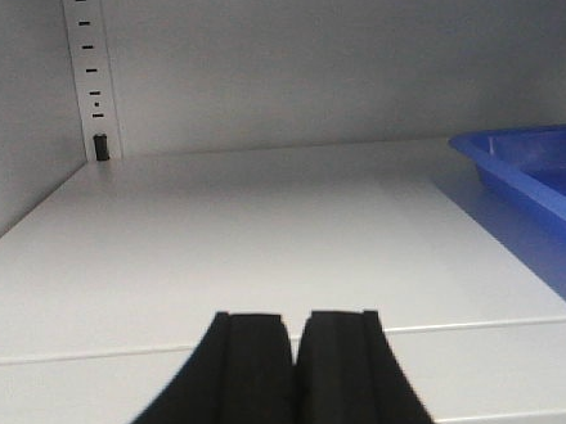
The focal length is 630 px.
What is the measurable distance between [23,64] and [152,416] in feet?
1.341

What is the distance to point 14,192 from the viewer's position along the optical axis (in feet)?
1.334

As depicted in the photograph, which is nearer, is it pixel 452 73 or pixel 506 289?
pixel 506 289

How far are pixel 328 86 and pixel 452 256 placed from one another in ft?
0.953

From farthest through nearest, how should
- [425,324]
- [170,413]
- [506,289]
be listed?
1. [506,289]
2. [425,324]
3. [170,413]

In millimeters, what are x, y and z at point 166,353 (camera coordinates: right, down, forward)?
(-43, 53, 238)

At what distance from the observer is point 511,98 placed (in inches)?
22.62

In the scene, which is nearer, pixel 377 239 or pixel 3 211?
pixel 377 239

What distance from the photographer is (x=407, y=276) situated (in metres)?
0.291

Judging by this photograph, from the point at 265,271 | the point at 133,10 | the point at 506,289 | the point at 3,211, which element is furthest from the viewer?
the point at 133,10

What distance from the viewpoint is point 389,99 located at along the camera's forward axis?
1.870 feet

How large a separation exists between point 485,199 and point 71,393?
0.892 feet

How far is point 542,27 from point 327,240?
34.9 centimetres

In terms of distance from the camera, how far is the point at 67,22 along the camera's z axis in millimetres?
536

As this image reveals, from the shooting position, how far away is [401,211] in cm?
38.2

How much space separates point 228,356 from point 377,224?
0.267 meters

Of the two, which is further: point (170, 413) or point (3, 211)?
point (3, 211)

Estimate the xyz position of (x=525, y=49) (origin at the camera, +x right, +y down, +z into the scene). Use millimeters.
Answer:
(218, -146, 562)

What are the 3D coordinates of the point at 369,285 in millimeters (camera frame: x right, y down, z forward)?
(39, 33, 284)

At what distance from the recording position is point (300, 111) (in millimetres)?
569

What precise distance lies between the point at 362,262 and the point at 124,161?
311 mm

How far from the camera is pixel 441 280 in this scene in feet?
0.929

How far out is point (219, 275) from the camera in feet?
1.005
